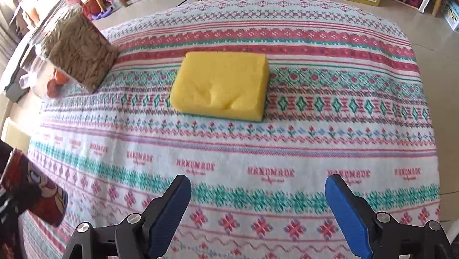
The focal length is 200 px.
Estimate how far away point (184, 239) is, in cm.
15.2
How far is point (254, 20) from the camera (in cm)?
23.7
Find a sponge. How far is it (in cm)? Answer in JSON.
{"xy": [222, 85], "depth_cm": 16.9}
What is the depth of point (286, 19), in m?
0.233
